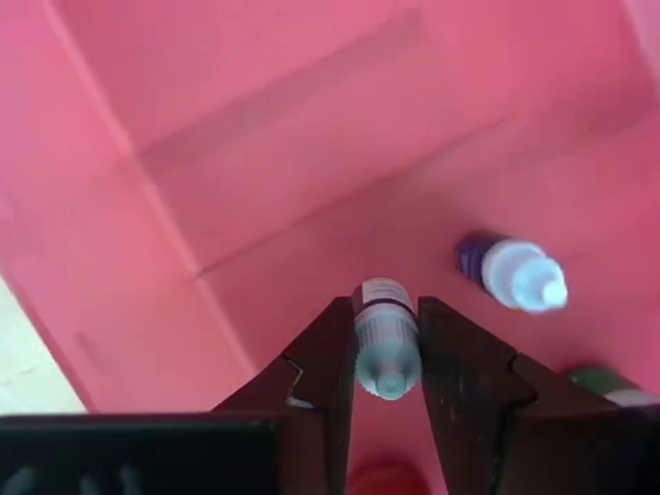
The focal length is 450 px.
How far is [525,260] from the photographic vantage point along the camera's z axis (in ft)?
0.370

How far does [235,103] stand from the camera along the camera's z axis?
14.5 cm

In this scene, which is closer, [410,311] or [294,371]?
[294,371]

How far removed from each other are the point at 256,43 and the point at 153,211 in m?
0.064

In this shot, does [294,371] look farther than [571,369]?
No

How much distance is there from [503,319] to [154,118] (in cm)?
13.6

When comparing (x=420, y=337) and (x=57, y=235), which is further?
(x=57, y=235)

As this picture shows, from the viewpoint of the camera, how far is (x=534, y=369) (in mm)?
68

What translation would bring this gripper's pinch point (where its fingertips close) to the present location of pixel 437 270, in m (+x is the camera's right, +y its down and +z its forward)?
(0.022, -0.010, 0.045)

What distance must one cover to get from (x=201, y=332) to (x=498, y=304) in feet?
0.342

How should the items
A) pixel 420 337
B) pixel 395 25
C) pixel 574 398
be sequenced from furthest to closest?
pixel 395 25
pixel 420 337
pixel 574 398

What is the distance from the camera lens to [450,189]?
0.150 meters

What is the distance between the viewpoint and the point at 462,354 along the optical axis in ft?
0.243

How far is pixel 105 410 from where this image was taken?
160 mm

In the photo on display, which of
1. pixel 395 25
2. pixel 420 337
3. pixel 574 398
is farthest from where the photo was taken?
pixel 395 25

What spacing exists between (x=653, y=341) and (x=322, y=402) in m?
0.156

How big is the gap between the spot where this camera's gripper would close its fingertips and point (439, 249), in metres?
0.052

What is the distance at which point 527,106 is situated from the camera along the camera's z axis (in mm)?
146

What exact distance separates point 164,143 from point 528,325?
14.0 centimetres

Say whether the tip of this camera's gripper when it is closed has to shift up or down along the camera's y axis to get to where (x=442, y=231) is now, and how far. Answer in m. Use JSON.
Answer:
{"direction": "up", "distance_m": 0.024}

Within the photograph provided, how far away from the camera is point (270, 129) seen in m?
0.147

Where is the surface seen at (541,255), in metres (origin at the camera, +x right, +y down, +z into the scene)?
(0.055, 0.002, 0.113)

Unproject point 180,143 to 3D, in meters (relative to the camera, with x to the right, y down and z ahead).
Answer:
(-0.048, -0.034, 0.147)

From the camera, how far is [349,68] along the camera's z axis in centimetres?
14.4

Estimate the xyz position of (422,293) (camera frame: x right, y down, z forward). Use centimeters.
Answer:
(3.3, 1.6, 15.5)

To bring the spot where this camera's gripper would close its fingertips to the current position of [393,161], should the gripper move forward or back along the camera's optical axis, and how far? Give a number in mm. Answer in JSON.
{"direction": "forward", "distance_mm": 40}

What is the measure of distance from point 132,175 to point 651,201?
6.99 inches
